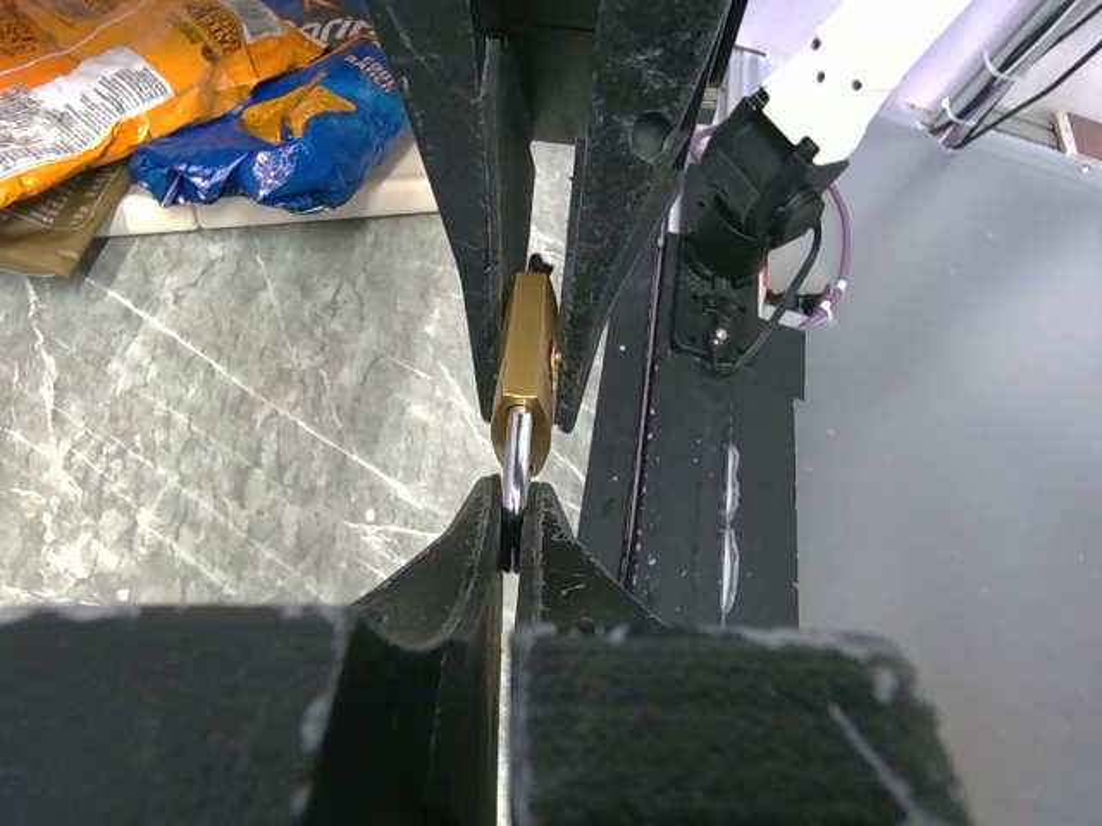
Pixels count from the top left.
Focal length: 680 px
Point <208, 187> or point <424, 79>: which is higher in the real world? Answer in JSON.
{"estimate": "point <424, 79>"}

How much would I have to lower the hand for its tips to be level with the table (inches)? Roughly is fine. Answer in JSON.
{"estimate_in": 11}

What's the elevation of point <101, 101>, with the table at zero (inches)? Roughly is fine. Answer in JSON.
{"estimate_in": 3}

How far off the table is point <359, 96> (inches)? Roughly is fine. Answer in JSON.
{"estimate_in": 3}

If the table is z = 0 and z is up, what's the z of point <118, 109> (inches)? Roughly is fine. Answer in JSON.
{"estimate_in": 3}

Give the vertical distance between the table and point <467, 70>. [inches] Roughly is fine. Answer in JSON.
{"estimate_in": 14}

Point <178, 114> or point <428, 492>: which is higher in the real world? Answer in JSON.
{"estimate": "point <178, 114>"}

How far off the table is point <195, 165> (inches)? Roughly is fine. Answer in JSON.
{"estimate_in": 3}

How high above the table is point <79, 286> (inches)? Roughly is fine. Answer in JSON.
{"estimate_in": 0}

